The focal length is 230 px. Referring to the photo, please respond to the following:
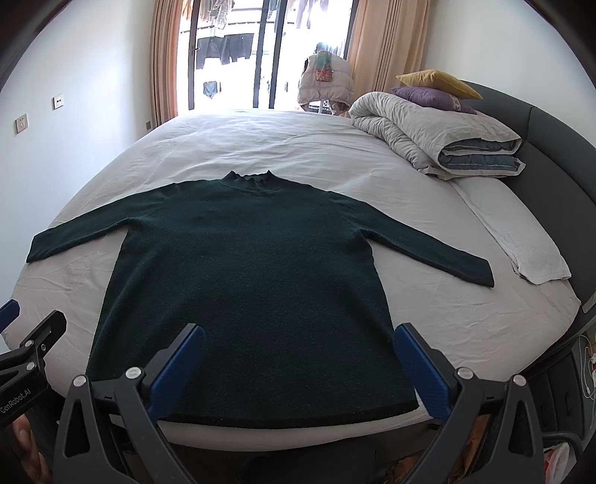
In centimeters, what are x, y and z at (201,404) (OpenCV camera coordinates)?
(-11.5, 17.7, 21.2)

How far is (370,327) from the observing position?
0.312 metres

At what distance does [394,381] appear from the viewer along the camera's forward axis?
0.254 m

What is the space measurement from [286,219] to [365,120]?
126.5 centimetres

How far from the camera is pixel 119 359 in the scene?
0.727ft

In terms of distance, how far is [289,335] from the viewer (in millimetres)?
295

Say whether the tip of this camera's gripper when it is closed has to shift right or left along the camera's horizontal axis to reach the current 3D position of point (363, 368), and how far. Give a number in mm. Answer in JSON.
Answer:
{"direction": "right", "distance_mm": 86}

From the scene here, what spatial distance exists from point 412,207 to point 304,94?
2023 mm

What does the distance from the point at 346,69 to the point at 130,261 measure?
2.632 meters

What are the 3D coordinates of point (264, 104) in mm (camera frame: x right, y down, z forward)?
(-418, -1893, 2366)

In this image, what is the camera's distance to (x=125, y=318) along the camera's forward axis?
0.266 meters

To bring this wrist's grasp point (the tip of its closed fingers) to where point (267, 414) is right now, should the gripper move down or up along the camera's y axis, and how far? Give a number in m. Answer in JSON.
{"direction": "down", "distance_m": 0.147}

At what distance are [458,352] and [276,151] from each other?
0.831 meters

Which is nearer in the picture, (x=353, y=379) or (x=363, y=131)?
(x=353, y=379)

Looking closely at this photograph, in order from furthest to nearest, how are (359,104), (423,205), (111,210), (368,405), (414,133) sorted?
(359,104) > (414,133) > (423,205) > (111,210) > (368,405)

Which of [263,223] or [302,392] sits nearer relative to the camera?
[302,392]

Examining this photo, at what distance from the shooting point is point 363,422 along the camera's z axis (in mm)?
221

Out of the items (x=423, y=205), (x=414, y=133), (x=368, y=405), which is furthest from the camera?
(x=414, y=133)

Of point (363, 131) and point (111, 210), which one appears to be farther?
point (363, 131)

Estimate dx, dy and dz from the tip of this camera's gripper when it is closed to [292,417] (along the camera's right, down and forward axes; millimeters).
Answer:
(-8, 151, 87)

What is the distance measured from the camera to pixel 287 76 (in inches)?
83.40

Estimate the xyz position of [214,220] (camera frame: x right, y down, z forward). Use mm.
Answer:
(-177, -74, 455)

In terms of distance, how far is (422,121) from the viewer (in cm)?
82.4

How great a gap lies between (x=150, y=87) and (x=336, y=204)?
8.437ft

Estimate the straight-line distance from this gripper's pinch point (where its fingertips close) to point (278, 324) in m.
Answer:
0.188

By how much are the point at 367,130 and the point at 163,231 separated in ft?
4.606

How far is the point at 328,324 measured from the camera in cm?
31.3
